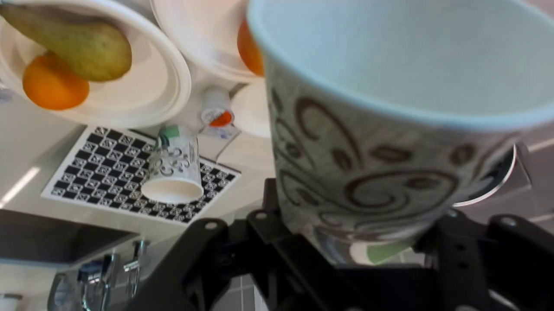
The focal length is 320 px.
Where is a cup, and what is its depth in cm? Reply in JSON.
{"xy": [172, 186], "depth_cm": 50.8}
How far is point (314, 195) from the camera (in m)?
0.096
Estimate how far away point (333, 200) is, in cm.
9.3
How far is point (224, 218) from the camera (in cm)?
91.3
